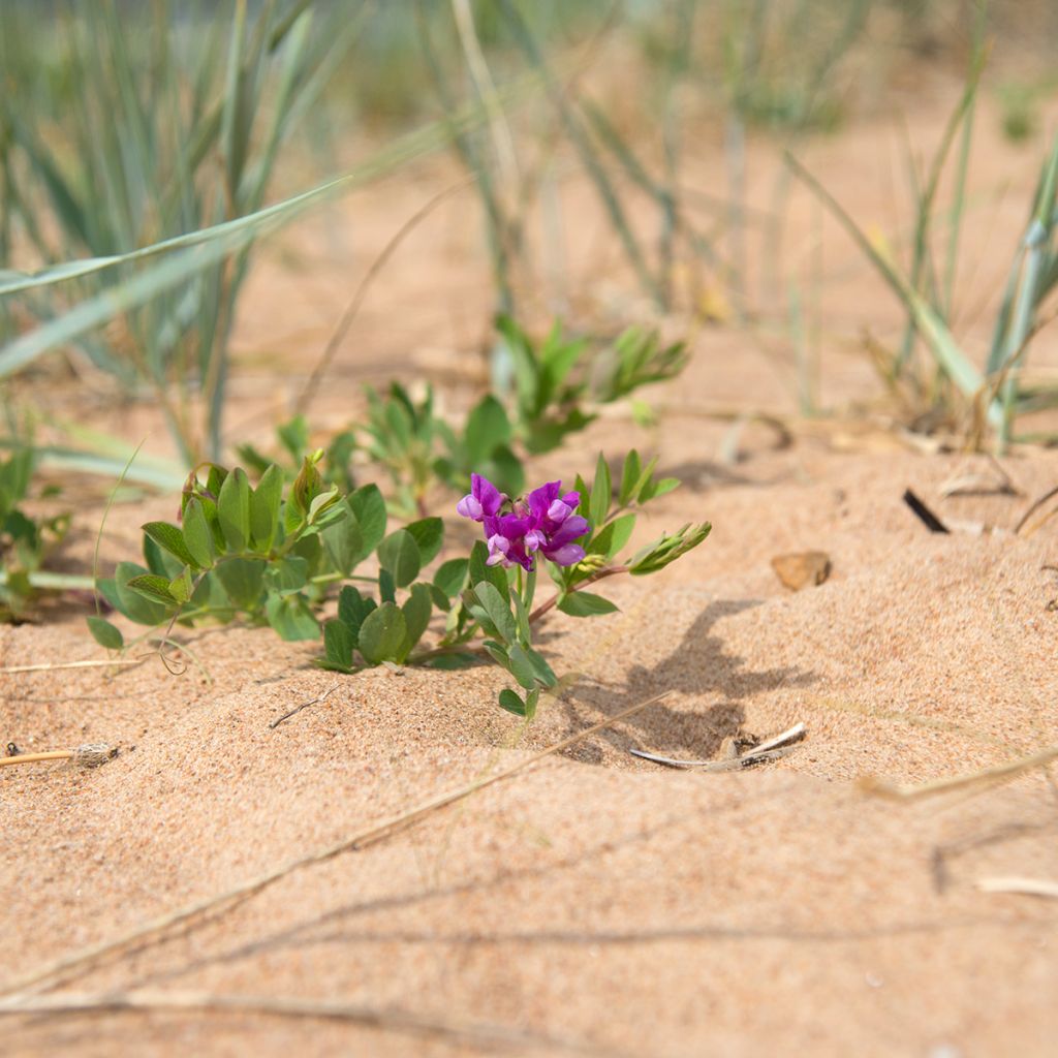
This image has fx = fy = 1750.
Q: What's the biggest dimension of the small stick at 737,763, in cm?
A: Around 5.7 cm long.
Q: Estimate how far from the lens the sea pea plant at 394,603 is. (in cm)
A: Estimated at 59.5 cm.
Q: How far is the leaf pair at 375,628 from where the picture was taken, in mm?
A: Maybe 599 mm.
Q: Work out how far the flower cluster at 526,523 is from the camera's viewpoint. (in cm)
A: It's about 57.1 cm away.
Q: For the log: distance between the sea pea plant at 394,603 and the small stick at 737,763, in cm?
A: Close to 12.7 cm.
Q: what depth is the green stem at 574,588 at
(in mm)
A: Somewhere near 604 mm.
